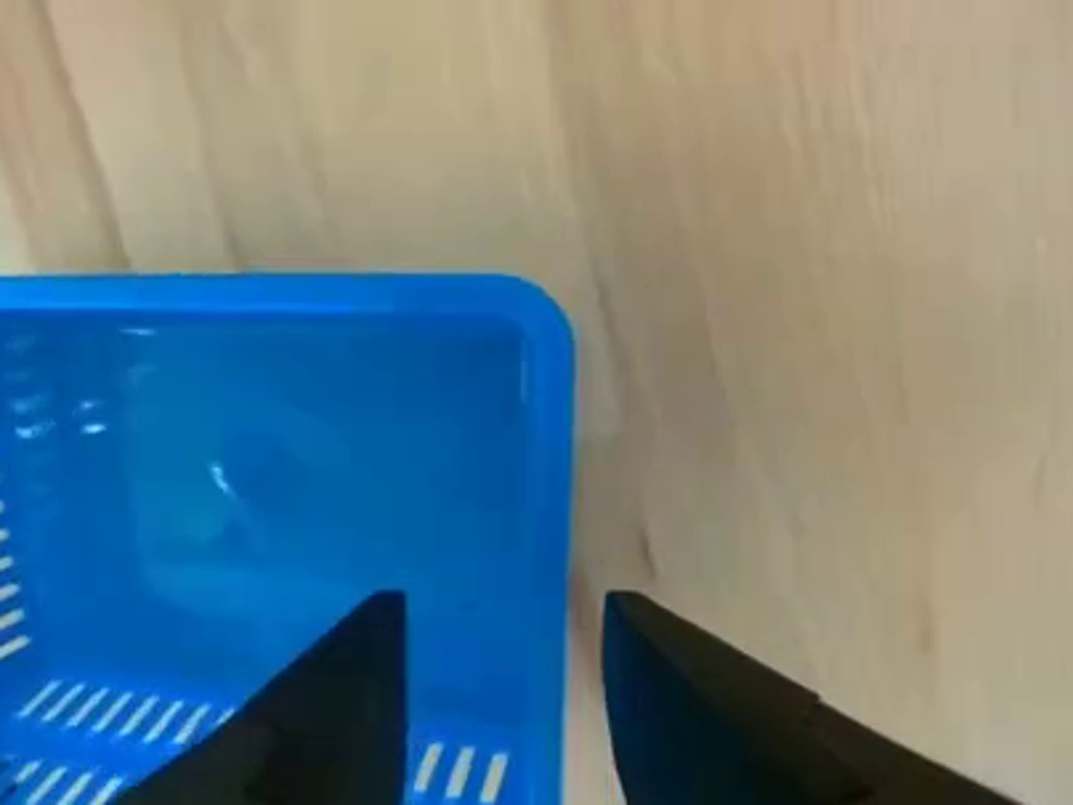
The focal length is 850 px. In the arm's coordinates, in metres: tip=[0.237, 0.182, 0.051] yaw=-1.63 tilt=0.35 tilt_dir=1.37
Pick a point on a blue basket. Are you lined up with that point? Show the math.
Blue basket: at (83, 479)
Spot straight below the gripper: (596, 479)
Offset right in the picture ≈ -0.112 m
Offset up in the picture ≈ -0.009 m
Picture right, in the arm's axes = (cos(yaw), sin(yaw)) = (cos(-1.63), sin(-1.63)) = (-0.059, -0.998)
Picture up, in the arm's axes = (-sin(yaw), cos(yaw)) = (0.998, -0.059)
Move = offset right · picture right + offset up · picture up = -0.112 · (-0.059, -0.998) + (-0.009) · (0.998, -0.059) = (-0.002, 0.112) m
Goal = tip + move = (0.237, 0.182) + (-0.002, 0.112) = (0.235, 0.294) m
Distance to move = √((-0.002)² + 0.112²) = 0.112 m
Lined up (within 0.02 m)? 0.112 ≥ 0.02, so no
